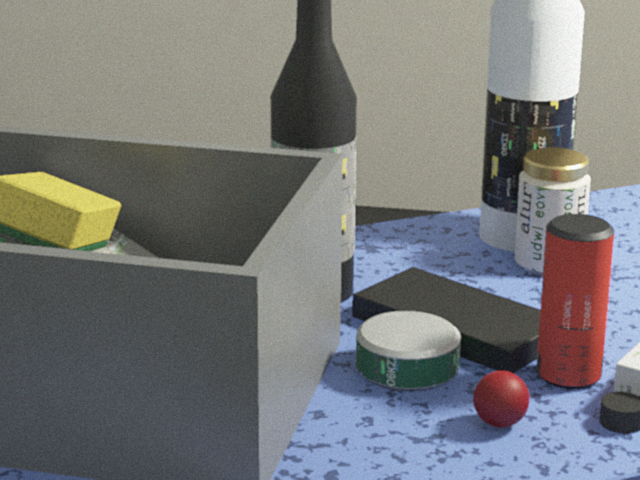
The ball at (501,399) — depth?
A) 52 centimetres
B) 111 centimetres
B) 111 centimetres
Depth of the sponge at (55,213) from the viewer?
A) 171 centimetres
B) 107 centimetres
B) 107 centimetres
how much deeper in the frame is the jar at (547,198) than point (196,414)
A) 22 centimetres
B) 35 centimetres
B) 35 centimetres
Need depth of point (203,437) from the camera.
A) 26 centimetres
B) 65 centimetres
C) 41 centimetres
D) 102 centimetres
D) 102 centimetres
